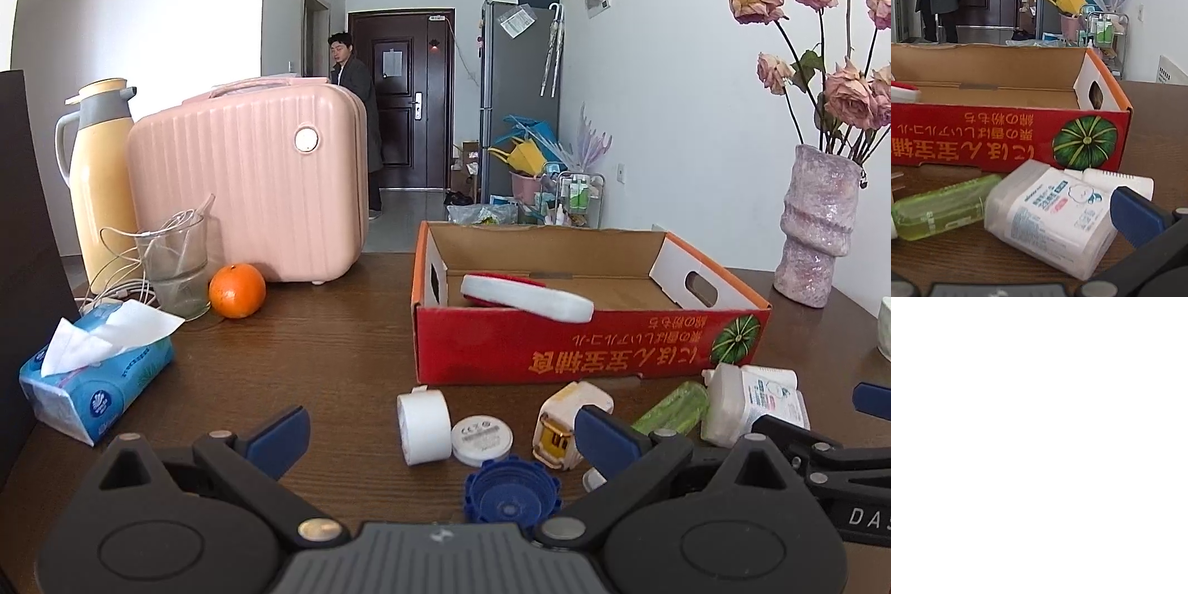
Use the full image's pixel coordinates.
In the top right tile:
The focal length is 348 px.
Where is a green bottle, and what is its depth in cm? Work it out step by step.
Pixel: (942, 211)
Edges: (930, 190), (941, 233)
Apparent size = √((941 − 930)² + (233 − 190)²) = 44 px
Actual size ≈ 3.3 cm
Depth = focal length × actual size ÷ apparent size = 348 × 3.3 ÷ 44 = 26.1 cm
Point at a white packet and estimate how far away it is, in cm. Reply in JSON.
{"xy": [1054, 217], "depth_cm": 20.9}
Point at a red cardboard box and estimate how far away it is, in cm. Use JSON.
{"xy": [960, 139], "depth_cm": 31.1}
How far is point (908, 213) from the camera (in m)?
0.23
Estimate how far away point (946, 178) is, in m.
0.32
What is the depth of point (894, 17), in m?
3.46
